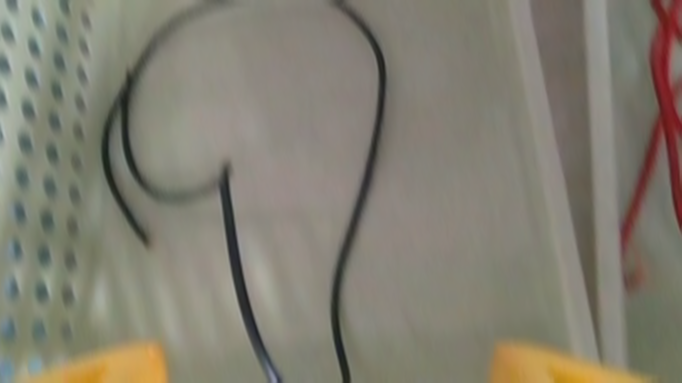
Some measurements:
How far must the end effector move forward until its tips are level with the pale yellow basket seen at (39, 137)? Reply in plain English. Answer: 7.2in ahead.
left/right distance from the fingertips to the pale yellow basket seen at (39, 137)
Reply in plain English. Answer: About 4.8in to the left, I think.
